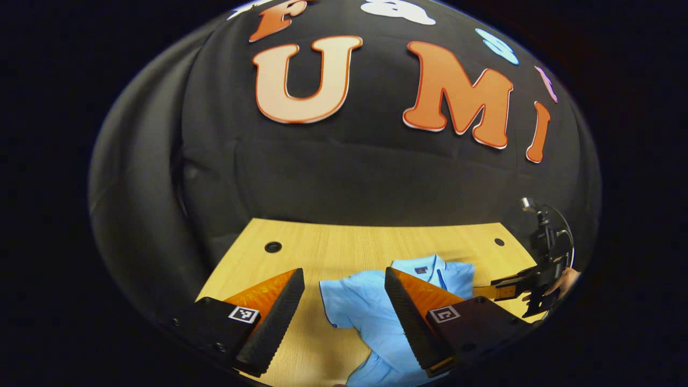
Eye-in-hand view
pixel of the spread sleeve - [344, 303]
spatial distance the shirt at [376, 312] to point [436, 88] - 59.3 cm.
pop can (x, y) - No pop can in view.
